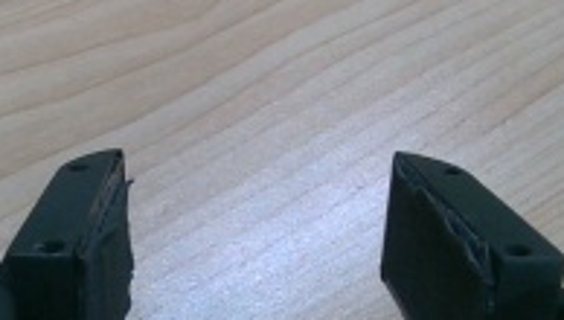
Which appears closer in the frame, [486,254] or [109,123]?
[486,254]

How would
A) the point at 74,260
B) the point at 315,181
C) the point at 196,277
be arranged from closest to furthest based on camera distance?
the point at 74,260 < the point at 196,277 < the point at 315,181

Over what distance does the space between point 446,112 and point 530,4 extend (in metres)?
0.06

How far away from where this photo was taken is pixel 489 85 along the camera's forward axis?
0.18 m

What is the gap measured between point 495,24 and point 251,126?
0.09m

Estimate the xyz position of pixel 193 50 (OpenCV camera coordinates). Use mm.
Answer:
(-24, -29, 168)

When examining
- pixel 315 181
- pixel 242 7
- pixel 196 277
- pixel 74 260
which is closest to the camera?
pixel 74 260

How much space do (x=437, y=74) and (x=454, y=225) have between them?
10.1 cm

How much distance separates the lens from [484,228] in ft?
0.28

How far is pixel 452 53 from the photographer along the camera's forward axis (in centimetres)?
18.7

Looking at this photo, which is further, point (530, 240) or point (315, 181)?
point (315, 181)

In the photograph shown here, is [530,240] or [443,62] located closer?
[530,240]

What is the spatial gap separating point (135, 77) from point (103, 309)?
3.43 inches

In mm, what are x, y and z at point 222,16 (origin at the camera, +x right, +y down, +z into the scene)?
(-17, -40, 177)

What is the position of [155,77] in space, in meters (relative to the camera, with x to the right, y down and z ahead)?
(-0.032, -0.021, 0.160)

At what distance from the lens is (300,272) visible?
0.451 feet

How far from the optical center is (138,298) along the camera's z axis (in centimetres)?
12.6

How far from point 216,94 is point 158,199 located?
35 millimetres

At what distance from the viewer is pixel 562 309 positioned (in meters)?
0.08

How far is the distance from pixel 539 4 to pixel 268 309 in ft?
0.45

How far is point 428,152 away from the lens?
6.47 inches

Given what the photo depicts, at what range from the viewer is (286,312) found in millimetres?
131

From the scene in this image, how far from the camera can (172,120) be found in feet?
0.50
